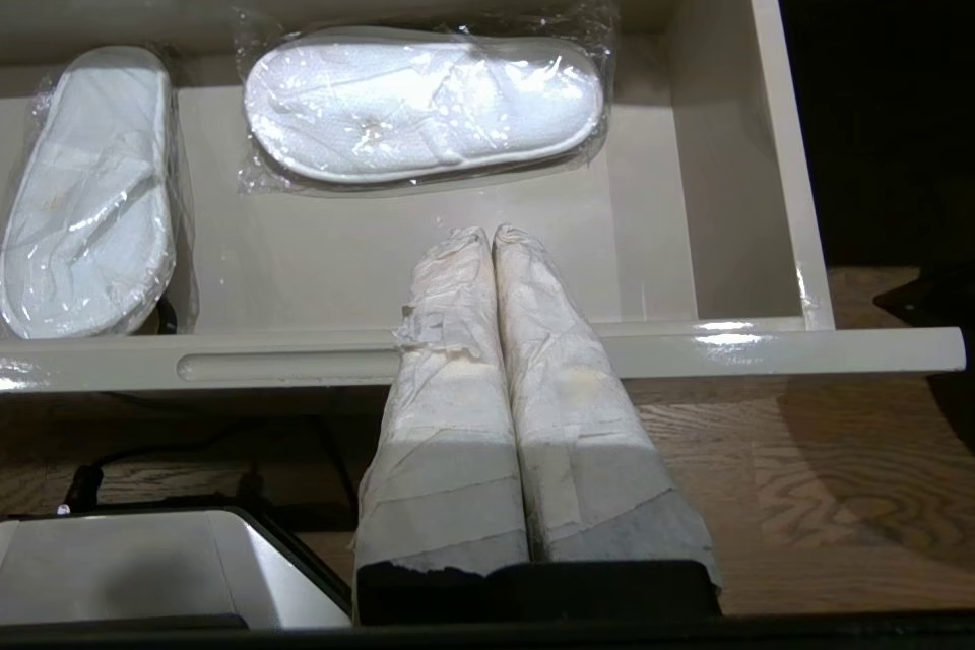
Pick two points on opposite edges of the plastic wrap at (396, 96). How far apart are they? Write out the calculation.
Real size ≈ 28.8 cm
Edge pixels: (244, 104), (611, 85)
Apparent size = √((611 − 244)² + (104 − 85)²) = 367 px
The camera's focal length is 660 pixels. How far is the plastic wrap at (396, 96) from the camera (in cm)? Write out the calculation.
Depth = focal length × real size / apparent size = 660 × 28.8 / 367 = 51.8 cm
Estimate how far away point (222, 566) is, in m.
0.590
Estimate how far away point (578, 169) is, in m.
0.527
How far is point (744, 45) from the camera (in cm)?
40.1
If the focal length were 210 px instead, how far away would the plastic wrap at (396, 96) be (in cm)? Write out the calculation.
Depth = focal length × real size / apparent size = 210 × 28.8 / 367 = 16.5 cm
